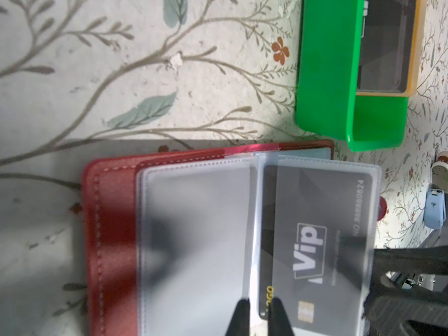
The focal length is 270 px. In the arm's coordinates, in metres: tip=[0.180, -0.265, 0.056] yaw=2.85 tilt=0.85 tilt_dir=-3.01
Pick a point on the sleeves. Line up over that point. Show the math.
Sleeves: pixel (195, 254)
Going straight down, the gripper lands at: (197, 276)
Gap right in the picture ≈ -0.001 m
Gap up in the picture ≈ 0.010 m
Picture right, in the arm's axes = (cos(yaw), sin(yaw)) = (cos(2.85), sin(2.85)) = (-0.958, 0.287)
Picture up, in the arm's axes = (-sin(yaw), cos(yaw)) = (-0.287, -0.958)
Move = gap right * picture right + gap up * picture up = -0.001 * (-0.958, 0.287) + 0.010 * (-0.287, -0.958) = (-0.002, -0.010) m
New position = tip + move = (0.180, -0.265) + (-0.002, -0.010) = (0.178, -0.275) m
Distance to move = sqrt((-0.002)^2 + (-0.010)^2) = 0.010 m
Lined up before the move (within 0.02 m)? 0.010 < 0.02, so yes
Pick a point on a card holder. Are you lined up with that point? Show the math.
Card holder: pixel (112, 254)
Going straight down, the gripper lands at: (197, 276)
Gap right in the picture ≈ -0.034 m
Gap up in the picture ≈ 0.021 m
Picture right, in the arm's axes = (cos(yaw), sin(yaw)) = (cos(2.85), sin(2.85)) = (-0.958, 0.287)
Picture up, in the arm's axes = (-sin(yaw), cos(yaw)) = (-0.287, -0.958)
Move = gap right * picture right + gap up * picture up = -0.034 * (-0.958, 0.287) + 0.021 * (-0.287, -0.958) = (0.027, -0.030) m
New position = tip + move = (0.180, -0.265) + (0.027, -0.030) = (0.207, -0.295) m
Distance to move = sqrt(0.027^2 + (-0.030)^2) = 0.040 m
Lined up (within 0.02 m)? 0.040 >= 0.02, so no
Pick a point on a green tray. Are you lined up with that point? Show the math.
Green tray: pixel (327, 47)
Going straight down, the gripper lands at: (197, 276)
Gap right in the picture ≈ 0.072 m
Gap up in the picture ≈ 0.100 m
Picture right, in the arm's axes = (cos(yaw), sin(yaw)) = (cos(2.85), sin(2.85)) = (-0.958, 0.287)
Picture up, in the arm's axes = (-sin(yaw), cos(yaw)) = (-0.287, -0.958)
Move = gap right * picture right + gap up * picture up = 0.072 * (-0.958, 0.287) + 0.100 * (-0.287, -0.958) = (-0.098, -0.075) m
New position = tip + move = (0.180, -0.265) + (-0.098, -0.075) = (0.082, -0.340) m
Distance to move = sqrt((-0.098)^2 + (-0.075)^2) = 0.123 m
Lined up (within 0.02 m)? 0.123 >= 0.02, so no
